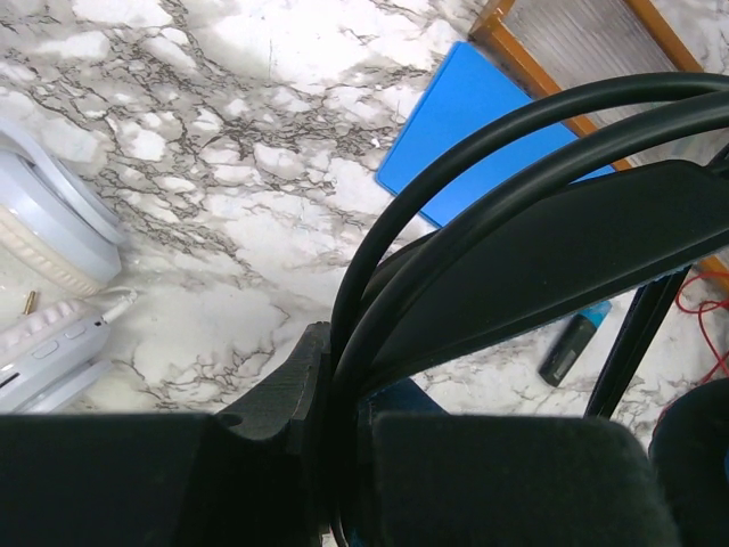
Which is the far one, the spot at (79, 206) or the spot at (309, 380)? It would be the spot at (79, 206).
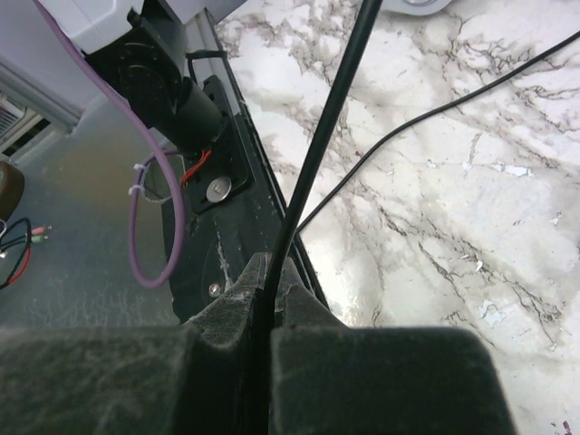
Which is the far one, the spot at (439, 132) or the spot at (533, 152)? It would be the spot at (439, 132).
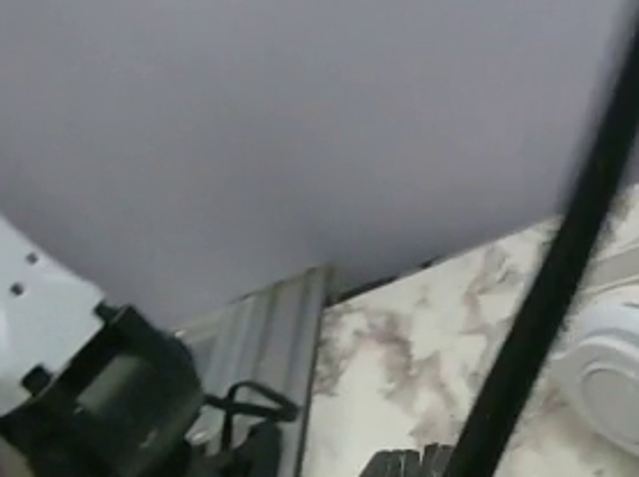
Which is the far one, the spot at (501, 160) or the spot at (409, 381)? It would be the spot at (501, 160).
